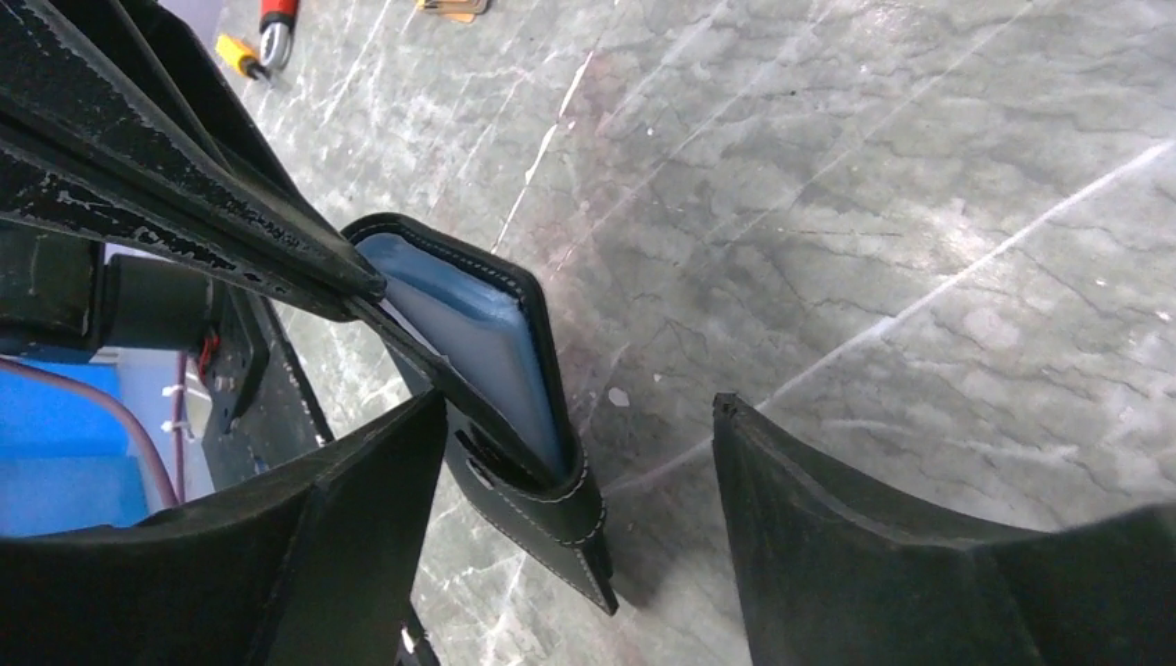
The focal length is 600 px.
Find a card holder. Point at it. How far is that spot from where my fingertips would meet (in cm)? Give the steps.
Where the fingertips would meet: pixel (575, 406), depth ≈ 14.9 cm
Card holder: pixel (537, 498), depth ≈ 13.3 cm
Forward = object depth - fingertip depth = 13.3 - 14.9 = -1.6 cm
Right of the fingertips ≈ -0.8 cm
Down from the fingertips ≈ 1.9 cm
Distance = √(forward² + right² + down²) = √((-1.6)² + (-0.8)² + 1.9²) = 2.6 cm
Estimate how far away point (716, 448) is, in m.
0.140
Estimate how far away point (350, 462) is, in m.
0.096
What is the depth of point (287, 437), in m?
0.341
